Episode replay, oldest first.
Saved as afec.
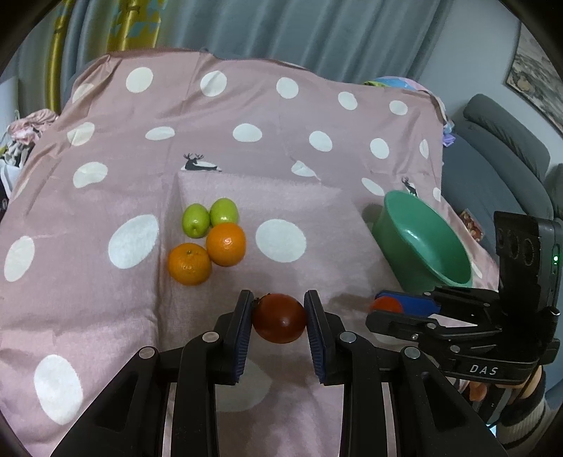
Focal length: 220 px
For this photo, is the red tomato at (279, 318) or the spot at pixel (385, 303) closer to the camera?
the red tomato at (279, 318)

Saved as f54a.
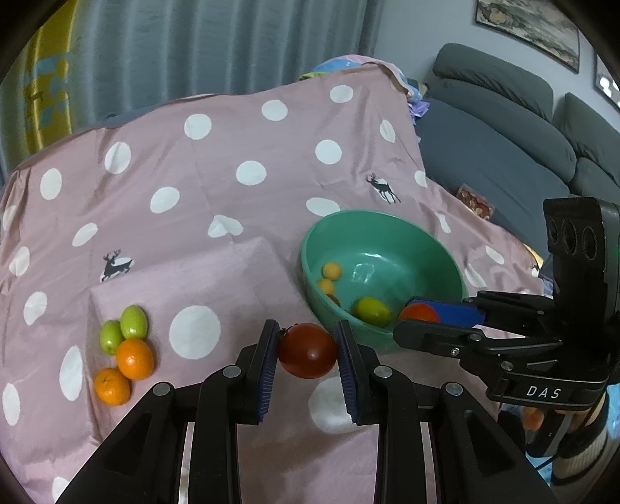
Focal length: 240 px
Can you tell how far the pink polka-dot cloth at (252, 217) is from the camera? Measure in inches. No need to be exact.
16in

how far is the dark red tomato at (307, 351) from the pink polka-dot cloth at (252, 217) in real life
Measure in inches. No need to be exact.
14in

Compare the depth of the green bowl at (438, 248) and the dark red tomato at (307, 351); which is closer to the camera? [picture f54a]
the dark red tomato

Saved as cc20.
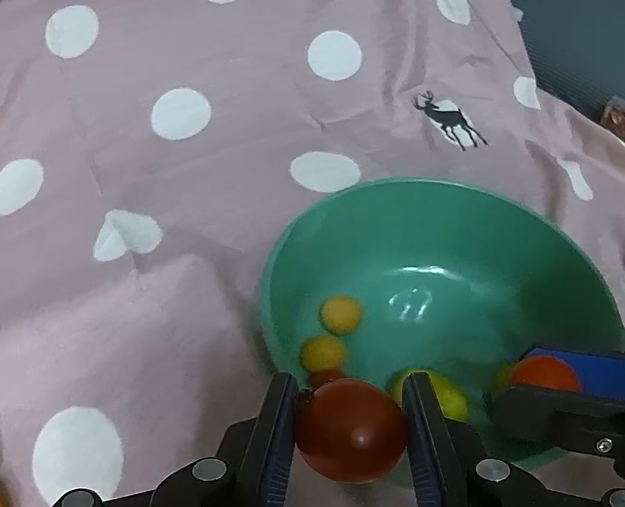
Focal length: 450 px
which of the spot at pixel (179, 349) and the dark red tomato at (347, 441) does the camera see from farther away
the spot at pixel (179, 349)

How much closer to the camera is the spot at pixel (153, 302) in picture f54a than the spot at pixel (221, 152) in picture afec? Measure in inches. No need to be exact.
5in

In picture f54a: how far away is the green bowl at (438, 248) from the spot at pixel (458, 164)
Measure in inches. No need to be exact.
19in

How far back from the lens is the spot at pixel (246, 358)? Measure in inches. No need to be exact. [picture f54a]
4in

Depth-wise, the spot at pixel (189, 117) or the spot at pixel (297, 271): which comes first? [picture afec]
the spot at pixel (297, 271)

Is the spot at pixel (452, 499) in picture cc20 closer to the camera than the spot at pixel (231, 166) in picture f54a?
yes

